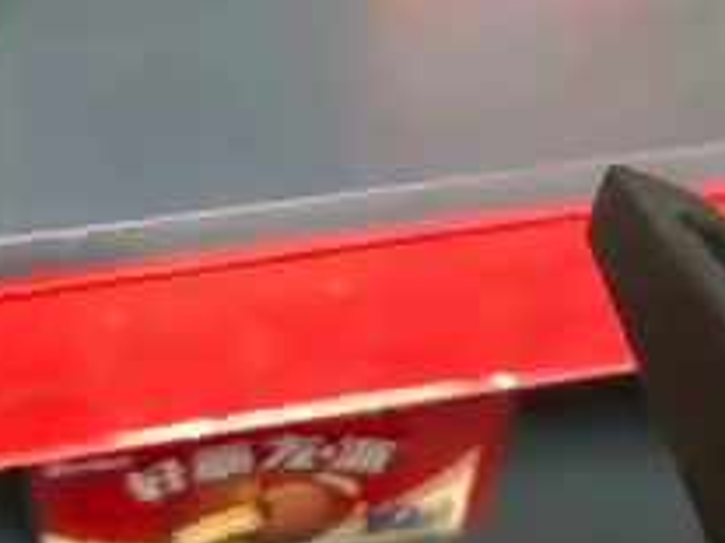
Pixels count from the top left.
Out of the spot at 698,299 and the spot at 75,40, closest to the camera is the spot at 698,299.
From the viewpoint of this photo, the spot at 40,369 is 238 millimeters away.
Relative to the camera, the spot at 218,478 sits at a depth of 610 millimeters.
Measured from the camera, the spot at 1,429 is 239 millimeters away.
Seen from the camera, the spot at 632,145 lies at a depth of 277 millimeters.
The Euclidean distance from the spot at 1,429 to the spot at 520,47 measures 160 millimeters.
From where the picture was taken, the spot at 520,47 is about 304 millimeters away.
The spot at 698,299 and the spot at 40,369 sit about 159 millimeters from each other.
